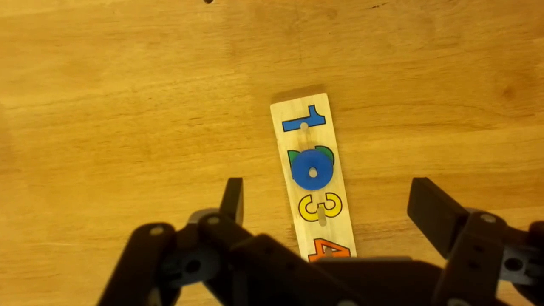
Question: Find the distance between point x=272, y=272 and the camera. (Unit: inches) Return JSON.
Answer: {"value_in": 3.2}

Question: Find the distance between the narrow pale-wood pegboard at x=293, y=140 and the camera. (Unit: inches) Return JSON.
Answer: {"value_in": 11.6}

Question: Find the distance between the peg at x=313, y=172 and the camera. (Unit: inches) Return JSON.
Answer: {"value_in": 11.3}

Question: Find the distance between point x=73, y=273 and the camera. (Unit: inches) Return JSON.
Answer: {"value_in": 13.6}

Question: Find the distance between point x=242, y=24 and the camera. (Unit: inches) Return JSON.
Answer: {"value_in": 11.3}

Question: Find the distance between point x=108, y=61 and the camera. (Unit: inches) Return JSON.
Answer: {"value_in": 12.0}

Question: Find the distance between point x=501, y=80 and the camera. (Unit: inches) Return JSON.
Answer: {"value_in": 10.8}

